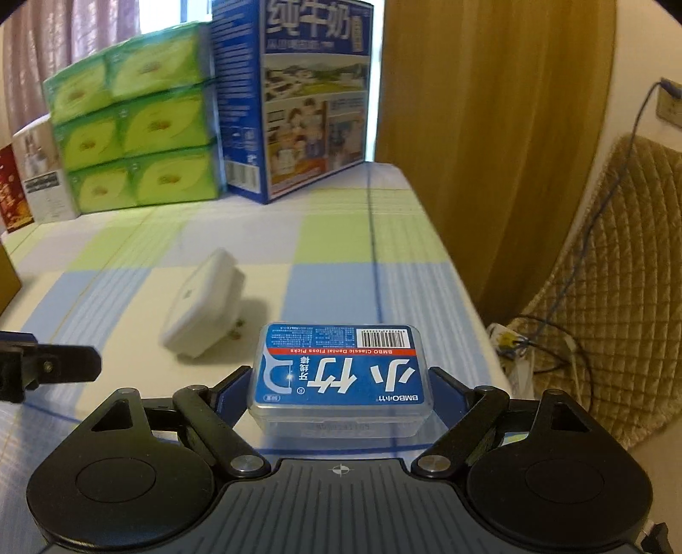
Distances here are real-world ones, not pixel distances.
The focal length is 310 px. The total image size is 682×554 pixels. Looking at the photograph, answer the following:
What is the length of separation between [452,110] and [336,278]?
1.272 ft

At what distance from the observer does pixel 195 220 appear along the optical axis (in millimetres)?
352

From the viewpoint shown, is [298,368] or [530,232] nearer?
[298,368]

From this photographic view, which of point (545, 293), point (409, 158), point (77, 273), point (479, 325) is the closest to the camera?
point (479, 325)

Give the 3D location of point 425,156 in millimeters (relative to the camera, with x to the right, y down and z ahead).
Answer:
(146, -237, 497)

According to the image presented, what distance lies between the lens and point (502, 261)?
661 mm

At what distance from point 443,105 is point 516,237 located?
0.339m

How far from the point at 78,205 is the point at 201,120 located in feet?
0.885

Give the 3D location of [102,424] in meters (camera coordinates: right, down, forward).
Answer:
(-0.063, 0.035, 0.062)

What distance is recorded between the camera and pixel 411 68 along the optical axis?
0.397 metres

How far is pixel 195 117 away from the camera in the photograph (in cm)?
30.8

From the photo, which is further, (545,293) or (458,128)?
(545,293)

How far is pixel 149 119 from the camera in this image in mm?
299

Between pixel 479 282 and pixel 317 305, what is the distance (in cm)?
56.6

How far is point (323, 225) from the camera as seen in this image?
340mm

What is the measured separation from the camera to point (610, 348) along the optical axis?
16.40 inches

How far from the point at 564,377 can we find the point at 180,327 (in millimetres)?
679

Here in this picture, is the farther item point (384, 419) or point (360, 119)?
point (360, 119)

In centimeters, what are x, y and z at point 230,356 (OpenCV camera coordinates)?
(-7.5, 4.3, 20.8)

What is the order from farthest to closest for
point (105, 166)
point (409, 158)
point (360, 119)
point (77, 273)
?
point (409, 158)
point (360, 119)
point (105, 166)
point (77, 273)

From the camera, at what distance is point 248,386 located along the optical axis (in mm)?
123

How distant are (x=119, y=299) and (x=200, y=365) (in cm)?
12.6

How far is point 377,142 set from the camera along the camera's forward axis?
0.481 metres
